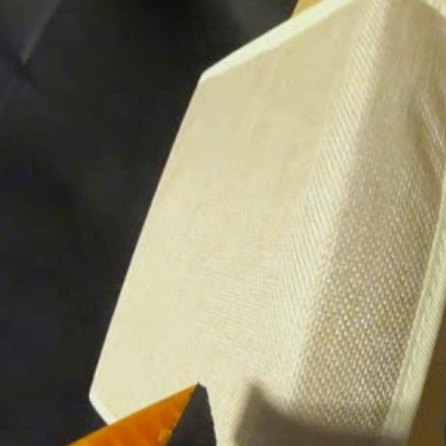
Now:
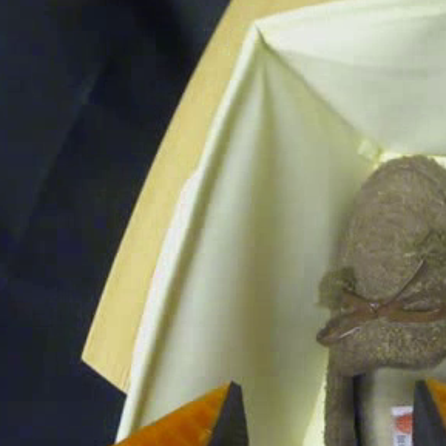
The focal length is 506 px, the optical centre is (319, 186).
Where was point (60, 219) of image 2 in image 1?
hidden
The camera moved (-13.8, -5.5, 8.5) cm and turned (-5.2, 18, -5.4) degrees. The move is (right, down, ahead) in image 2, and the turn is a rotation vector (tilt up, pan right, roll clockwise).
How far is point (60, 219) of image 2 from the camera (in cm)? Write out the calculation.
Match in image 1: hidden, so can't triangulate
Estimated depth ≈ 75.7 cm
